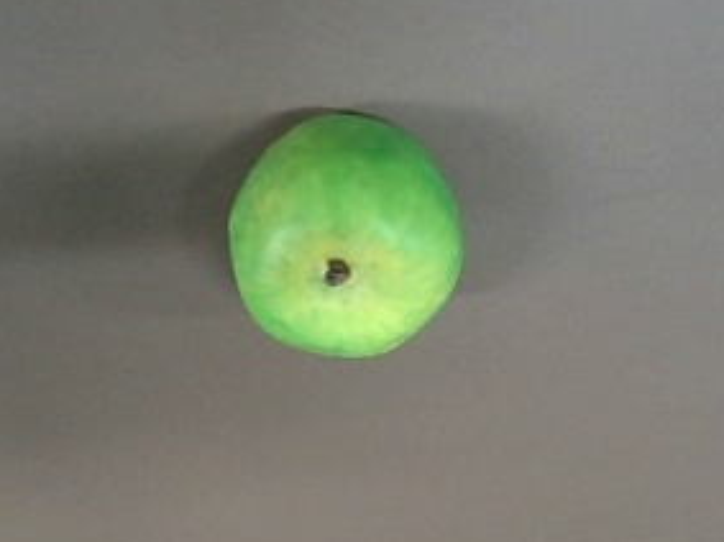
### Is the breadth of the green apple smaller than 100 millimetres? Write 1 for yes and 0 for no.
1

